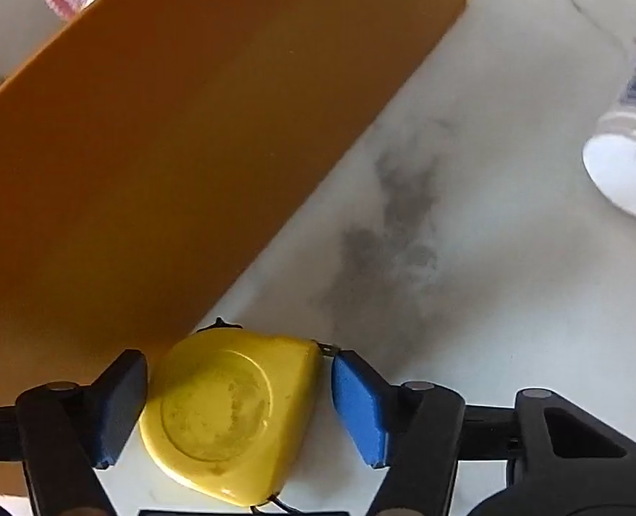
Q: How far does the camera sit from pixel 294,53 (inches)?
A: 6.4 inches.
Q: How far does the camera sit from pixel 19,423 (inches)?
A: 3.2 inches.
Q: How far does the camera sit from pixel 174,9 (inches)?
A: 4.7 inches.
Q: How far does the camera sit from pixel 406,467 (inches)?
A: 3.1 inches.
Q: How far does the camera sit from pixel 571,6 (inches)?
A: 9.2 inches.
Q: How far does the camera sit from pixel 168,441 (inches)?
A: 5.8 inches.
